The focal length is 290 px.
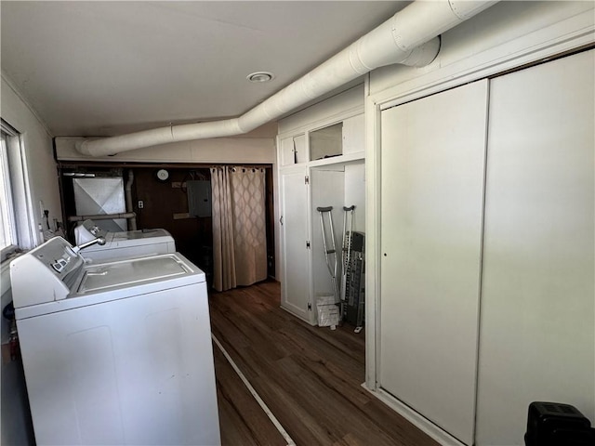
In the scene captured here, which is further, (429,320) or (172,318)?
(429,320)

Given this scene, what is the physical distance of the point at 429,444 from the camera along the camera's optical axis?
1673 millimetres

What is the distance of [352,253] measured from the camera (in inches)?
122

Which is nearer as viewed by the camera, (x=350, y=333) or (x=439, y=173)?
(x=439, y=173)

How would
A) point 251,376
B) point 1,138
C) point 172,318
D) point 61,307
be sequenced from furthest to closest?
point 251,376 > point 1,138 > point 172,318 > point 61,307

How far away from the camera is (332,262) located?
10.8 ft

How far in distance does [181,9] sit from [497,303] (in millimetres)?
1910

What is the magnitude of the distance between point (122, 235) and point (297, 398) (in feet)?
6.98

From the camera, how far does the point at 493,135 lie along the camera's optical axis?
1.36 meters

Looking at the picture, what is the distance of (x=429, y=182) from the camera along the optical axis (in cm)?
162

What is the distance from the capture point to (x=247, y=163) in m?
4.34

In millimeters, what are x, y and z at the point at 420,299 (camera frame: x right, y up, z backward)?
(740, -461, -1745)

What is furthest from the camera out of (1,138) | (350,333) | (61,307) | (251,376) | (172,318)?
(350,333)

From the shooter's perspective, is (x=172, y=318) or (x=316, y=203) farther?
(x=316, y=203)

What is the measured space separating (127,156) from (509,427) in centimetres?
427

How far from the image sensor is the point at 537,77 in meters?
1.21

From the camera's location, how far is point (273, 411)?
77.6 inches

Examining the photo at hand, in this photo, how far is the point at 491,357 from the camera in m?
1.45

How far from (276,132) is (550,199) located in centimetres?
337

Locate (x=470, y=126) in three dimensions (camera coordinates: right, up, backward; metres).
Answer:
(0.85, 0.47, -1.42)

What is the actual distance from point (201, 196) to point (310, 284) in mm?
2343

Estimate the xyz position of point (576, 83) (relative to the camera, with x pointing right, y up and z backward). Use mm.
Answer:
(1069, 535, -1111)

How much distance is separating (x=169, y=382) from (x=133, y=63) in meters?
1.68
